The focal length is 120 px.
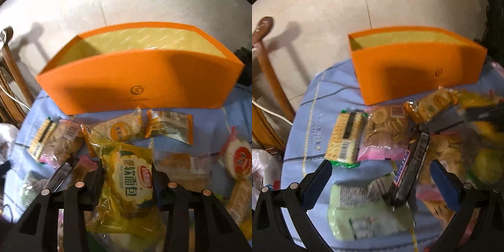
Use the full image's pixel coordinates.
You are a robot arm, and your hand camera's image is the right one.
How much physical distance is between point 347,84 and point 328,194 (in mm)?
263

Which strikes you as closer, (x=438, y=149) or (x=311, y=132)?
(x=438, y=149)

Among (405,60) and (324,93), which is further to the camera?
(324,93)

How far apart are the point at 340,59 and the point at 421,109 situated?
0.356m

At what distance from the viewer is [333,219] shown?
0.110m

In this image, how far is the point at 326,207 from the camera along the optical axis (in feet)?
0.451

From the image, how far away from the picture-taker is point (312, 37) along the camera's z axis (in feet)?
0.919

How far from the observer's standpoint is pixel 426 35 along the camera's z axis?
306mm

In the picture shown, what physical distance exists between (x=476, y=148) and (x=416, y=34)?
0.385 m

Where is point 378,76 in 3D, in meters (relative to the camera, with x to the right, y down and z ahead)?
(0.002, -0.084, 0.188)

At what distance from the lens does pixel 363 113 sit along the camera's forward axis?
21.2 cm

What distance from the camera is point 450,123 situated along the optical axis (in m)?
0.193

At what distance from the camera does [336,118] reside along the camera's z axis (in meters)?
0.238

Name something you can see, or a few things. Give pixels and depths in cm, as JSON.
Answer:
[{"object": "cracker sleeve", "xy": [345, 137], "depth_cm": 18.6}, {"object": "blue cloth worktop", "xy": [312, 120], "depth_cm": 24.6}, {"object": "pale green packet", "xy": [367, 209], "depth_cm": 11.5}]

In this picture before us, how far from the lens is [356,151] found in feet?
0.563

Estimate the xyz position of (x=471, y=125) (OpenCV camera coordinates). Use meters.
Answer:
(0.184, -0.002, 0.182)

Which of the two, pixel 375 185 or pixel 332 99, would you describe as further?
pixel 332 99

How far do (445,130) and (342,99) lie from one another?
9.12 inches
